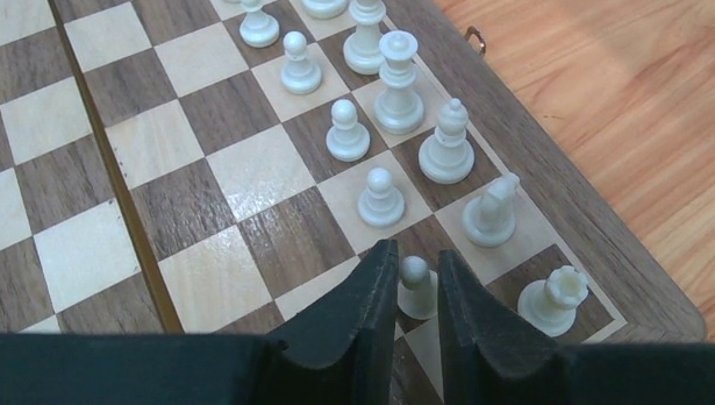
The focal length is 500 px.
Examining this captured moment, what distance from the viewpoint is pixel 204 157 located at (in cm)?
19.0

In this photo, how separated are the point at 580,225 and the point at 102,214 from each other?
165 millimetres

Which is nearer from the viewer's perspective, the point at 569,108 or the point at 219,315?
the point at 219,315

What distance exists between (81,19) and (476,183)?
18.0 cm

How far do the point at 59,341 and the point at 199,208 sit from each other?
5.80 inches

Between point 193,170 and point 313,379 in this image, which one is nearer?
point 313,379

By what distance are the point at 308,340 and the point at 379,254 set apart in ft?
0.183

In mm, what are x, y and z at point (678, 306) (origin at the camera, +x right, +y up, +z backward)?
(104, -34, -150)

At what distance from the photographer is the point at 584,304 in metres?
0.153

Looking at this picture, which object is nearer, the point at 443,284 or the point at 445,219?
the point at 443,284

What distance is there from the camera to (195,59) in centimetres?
21.1

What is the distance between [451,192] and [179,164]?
9.8 centimetres

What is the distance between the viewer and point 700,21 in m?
0.232

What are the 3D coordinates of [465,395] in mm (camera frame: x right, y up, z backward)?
(16, -29, -74)

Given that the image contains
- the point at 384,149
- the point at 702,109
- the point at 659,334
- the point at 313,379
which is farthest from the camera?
the point at 702,109

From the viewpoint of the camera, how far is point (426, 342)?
0.500 ft

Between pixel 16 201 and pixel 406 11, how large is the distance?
16.4 centimetres

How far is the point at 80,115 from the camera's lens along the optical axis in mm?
203

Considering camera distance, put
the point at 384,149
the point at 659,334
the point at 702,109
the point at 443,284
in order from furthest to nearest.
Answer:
the point at 702,109
the point at 384,149
the point at 659,334
the point at 443,284

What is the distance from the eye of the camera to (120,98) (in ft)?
0.671

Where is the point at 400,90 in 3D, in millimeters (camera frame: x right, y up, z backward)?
(16, 40, -176)

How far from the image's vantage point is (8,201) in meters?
0.189

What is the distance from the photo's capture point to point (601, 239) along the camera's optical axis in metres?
0.163
